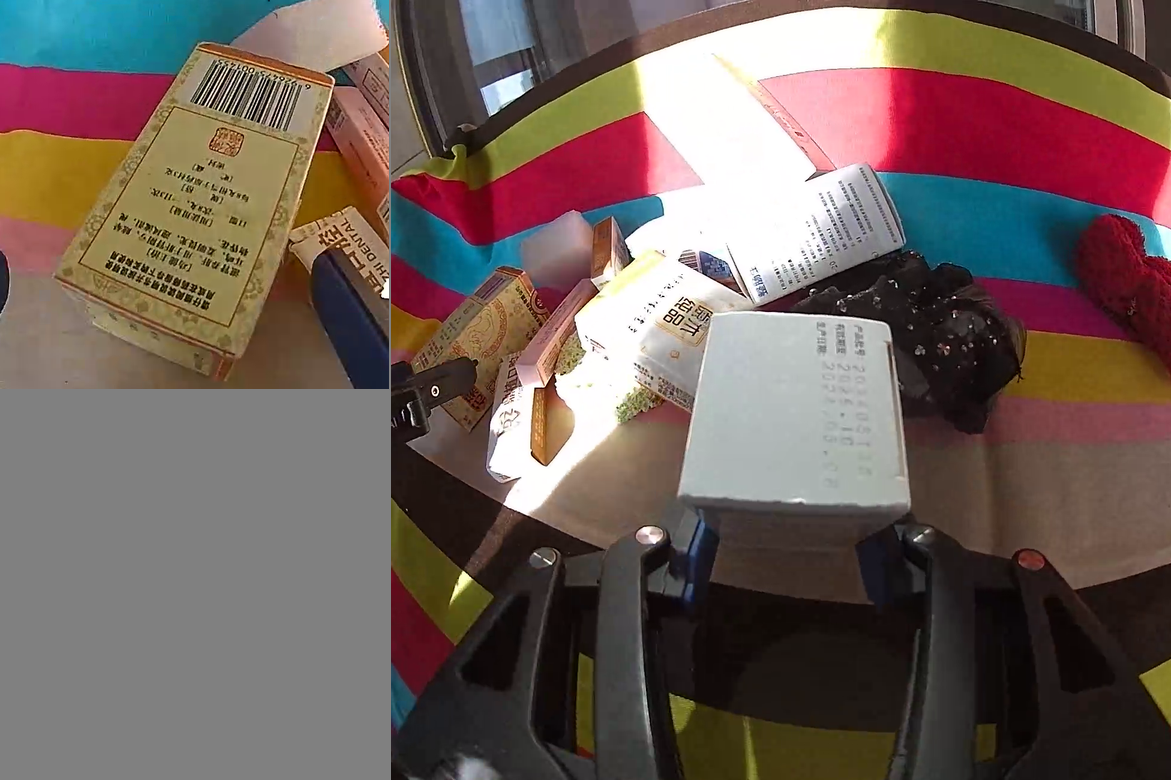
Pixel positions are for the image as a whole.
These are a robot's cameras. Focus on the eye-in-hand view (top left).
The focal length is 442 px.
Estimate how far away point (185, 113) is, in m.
0.13
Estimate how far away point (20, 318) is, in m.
0.14
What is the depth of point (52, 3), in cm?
22.8
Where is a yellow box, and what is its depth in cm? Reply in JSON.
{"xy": [207, 202], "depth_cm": 11.1}
